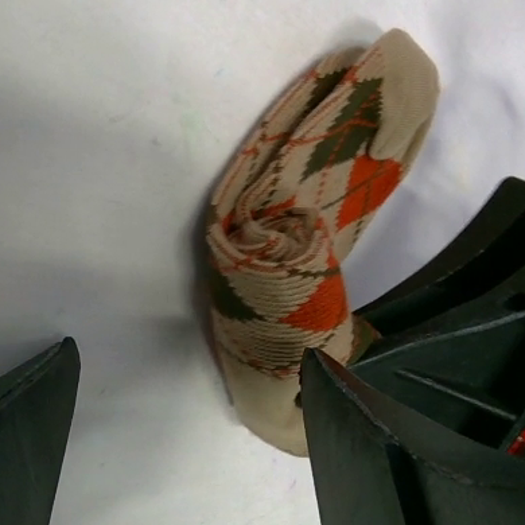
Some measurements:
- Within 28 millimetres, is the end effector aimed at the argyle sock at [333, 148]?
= no
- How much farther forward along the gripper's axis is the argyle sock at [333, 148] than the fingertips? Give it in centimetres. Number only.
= 8.4
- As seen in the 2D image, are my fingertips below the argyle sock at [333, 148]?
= yes
